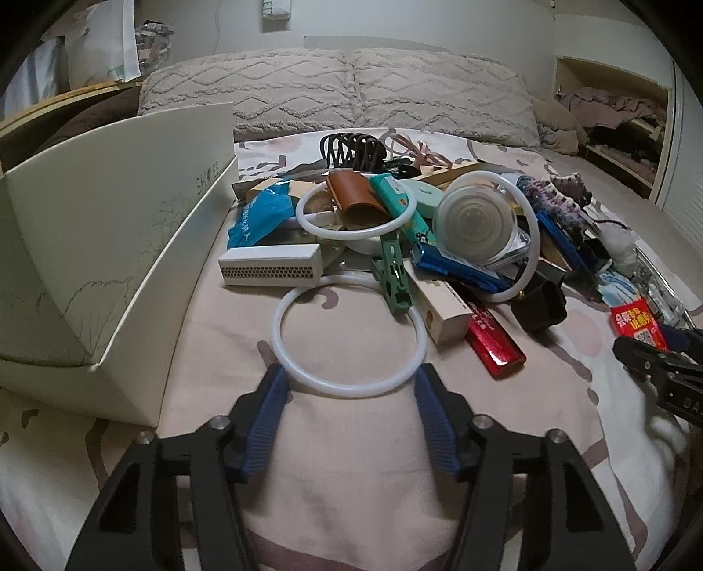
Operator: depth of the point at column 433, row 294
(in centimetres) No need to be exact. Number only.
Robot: 14
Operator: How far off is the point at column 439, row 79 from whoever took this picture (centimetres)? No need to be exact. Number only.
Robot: 59
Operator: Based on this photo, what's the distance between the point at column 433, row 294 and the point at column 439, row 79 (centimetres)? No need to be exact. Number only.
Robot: 85
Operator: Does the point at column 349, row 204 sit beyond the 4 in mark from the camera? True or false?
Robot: true
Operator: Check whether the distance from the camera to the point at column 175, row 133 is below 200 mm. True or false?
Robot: true
